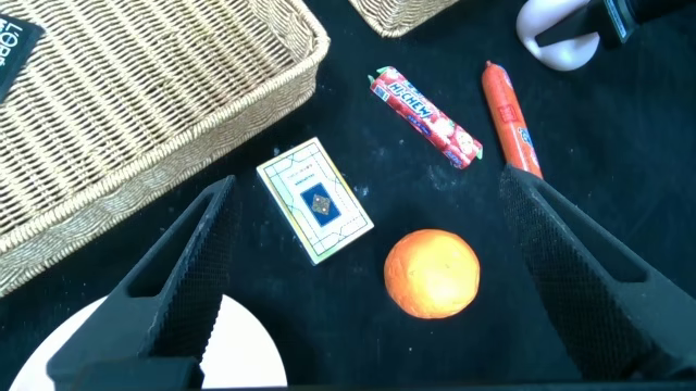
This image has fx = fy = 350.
How much distance separates the camera from the spot at (65, 115)? A rough figure will do. Tell me briefly.
The scene depth at the spot at (65, 115) is 28 centimetres.

How much distance separates the camera from the spot at (509, 318)? A rough figure will do. Tell me briefly.
The scene depth at the spot at (509, 318) is 32 centimetres.

How much distance separates the camera from the spot at (44, 159)? A rough figure will do. Tell me briefly.
The scene depth at the spot at (44, 159) is 27 centimetres.

